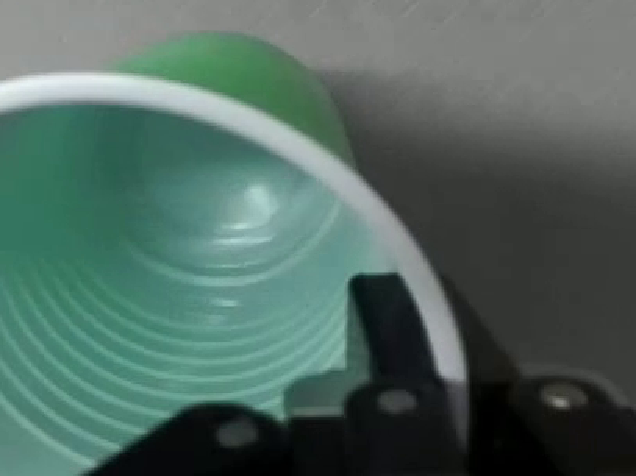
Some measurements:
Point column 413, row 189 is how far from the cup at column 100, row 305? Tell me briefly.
Somewhere around 109 millimetres.
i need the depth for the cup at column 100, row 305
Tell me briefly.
It's 222 millimetres away.
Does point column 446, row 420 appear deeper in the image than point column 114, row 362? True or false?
False.
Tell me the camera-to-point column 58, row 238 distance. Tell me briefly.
Close to 217 millimetres.
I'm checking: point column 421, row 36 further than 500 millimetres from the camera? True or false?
False.
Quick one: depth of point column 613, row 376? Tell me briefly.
It's roughly 322 millimetres from the lens.
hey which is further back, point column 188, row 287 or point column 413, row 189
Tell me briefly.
Point column 413, row 189 is more distant.
